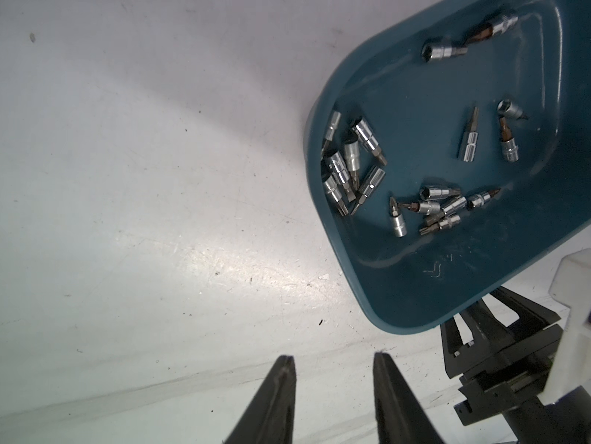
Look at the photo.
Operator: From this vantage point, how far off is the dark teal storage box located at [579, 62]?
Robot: 0.191 m
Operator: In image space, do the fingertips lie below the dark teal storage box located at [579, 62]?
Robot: yes
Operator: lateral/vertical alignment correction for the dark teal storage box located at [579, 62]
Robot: right: 0.200 m; up: 0.104 m
